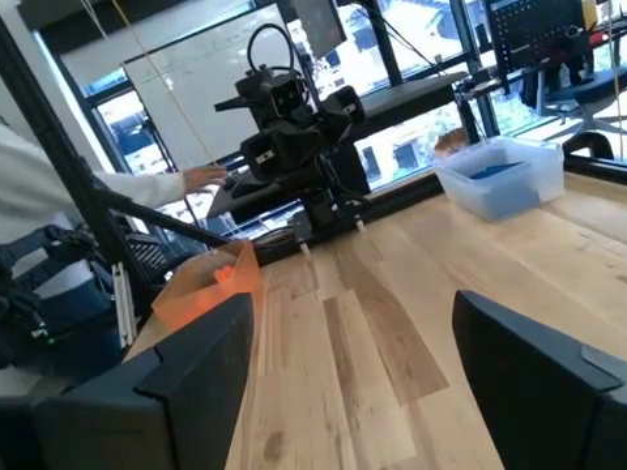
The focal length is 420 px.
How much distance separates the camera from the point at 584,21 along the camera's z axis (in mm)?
2177

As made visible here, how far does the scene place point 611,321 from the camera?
32.9 centimetres

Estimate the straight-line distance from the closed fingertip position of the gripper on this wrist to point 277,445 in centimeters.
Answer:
29.0

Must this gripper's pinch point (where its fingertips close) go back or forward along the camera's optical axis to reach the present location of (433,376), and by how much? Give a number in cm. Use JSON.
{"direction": "forward", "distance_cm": 24.4}

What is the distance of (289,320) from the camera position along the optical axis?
1.783ft

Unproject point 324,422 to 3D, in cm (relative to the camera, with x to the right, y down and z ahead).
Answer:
(0.9, 15.7, 35.4)

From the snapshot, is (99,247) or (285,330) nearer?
(285,330)

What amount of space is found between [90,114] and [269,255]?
3.294 m

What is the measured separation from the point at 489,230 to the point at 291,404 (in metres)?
0.338

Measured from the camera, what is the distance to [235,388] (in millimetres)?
90

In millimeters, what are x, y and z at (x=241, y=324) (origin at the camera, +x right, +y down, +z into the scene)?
(-16, 19, 92)

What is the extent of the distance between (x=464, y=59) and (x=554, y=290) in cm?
380.9

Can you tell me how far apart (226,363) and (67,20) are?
4.044 metres

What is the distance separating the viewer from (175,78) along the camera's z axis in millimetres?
3214

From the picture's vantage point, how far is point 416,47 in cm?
360.5

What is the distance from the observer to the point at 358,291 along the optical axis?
0.541 metres

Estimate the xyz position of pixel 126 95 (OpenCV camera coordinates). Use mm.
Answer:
(-1502, -1115, 3398)

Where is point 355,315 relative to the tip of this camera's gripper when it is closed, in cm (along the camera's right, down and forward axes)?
(3.8, 7.4, 38.1)

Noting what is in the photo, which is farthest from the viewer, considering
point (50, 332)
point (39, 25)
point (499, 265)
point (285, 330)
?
point (39, 25)

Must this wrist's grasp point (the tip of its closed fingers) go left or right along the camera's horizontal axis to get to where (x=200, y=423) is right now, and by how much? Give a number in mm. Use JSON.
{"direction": "left", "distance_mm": 31}

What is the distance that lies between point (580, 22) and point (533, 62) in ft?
1.041

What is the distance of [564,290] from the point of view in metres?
0.385

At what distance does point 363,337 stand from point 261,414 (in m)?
0.127

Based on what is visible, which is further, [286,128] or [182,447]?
[286,128]

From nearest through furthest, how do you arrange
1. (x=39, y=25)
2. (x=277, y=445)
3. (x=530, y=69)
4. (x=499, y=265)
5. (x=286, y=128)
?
(x=277, y=445)
(x=499, y=265)
(x=286, y=128)
(x=530, y=69)
(x=39, y=25)

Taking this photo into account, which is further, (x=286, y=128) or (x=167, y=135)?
(x=167, y=135)

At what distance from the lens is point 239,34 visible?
323.6cm
